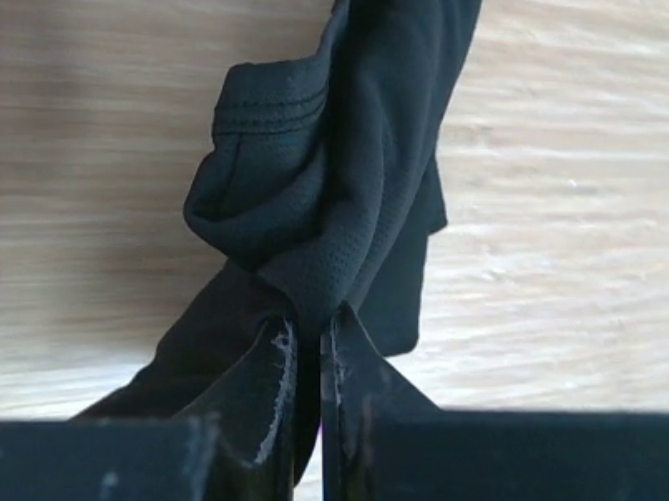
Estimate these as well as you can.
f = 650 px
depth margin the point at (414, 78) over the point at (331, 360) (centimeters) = 12.8
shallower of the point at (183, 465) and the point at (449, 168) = point at (183, 465)
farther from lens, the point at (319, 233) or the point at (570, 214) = point at (570, 214)
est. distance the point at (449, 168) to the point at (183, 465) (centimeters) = 33.2
